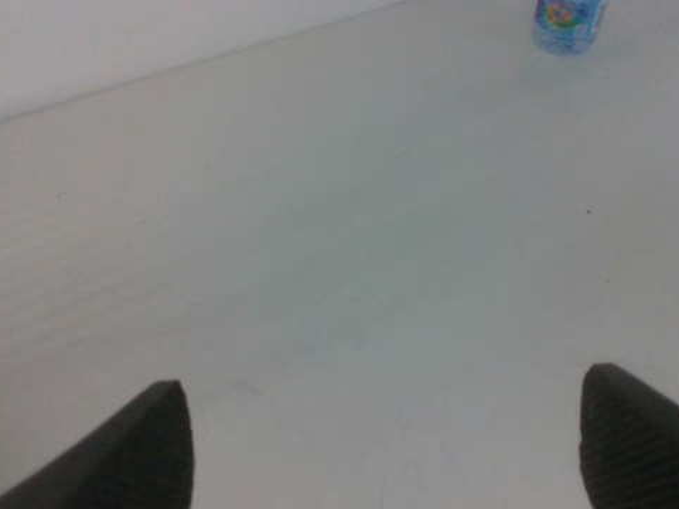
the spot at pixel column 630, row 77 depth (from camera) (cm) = 60.3
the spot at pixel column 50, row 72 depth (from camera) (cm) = 59.8
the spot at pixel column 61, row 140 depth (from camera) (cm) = 58.4
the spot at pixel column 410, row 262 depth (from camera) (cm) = 46.8
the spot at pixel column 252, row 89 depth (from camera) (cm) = 62.2
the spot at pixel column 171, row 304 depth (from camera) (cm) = 45.5
